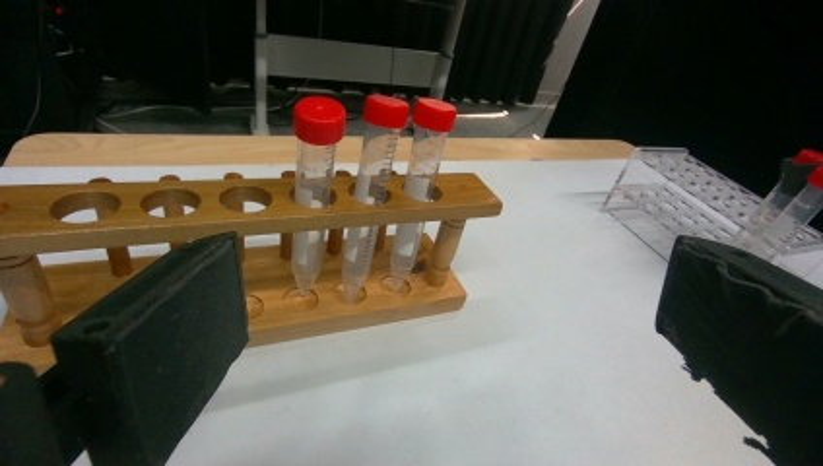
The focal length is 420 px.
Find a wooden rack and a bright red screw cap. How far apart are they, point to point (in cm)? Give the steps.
Wooden rack: pixel (109, 216), depth ≈ 16.4 cm
Bright red screw cap: pixel (319, 111), depth ≈ 17.0 cm
Gap in the image plane ≈ 9.2 cm
Depth gap = 17.0 - 16.4 = 0.6 cm
Distance = √(gap in the image plane² + depth gap²) = √(9.2² + 0.6²) = 9.2 cm
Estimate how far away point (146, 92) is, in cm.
178.7
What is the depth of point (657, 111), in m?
1.297
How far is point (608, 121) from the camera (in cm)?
147.6
